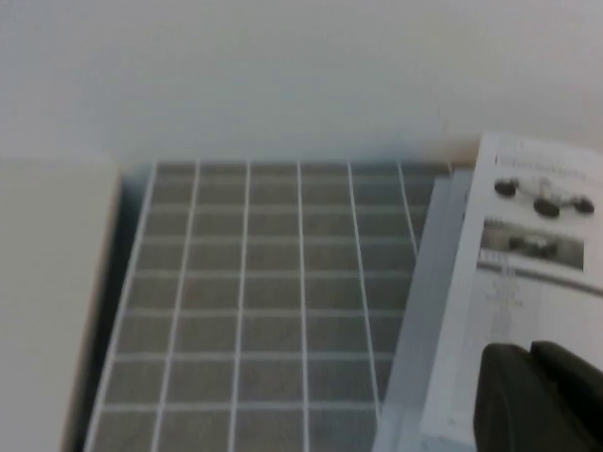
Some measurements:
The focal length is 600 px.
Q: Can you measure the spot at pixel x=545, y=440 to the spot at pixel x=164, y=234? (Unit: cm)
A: Estimated: 51.4 centimeters.
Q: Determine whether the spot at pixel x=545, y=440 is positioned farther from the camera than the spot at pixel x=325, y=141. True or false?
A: False
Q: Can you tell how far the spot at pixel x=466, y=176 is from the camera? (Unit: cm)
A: 63.8 centimeters, roughly.
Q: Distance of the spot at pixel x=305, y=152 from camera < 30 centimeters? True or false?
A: False
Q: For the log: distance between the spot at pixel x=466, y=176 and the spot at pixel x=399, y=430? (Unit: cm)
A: Roughly 30.9 centimeters.
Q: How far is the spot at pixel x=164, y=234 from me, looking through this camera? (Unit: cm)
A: The spot at pixel x=164, y=234 sits about 56.5 centimeters away.
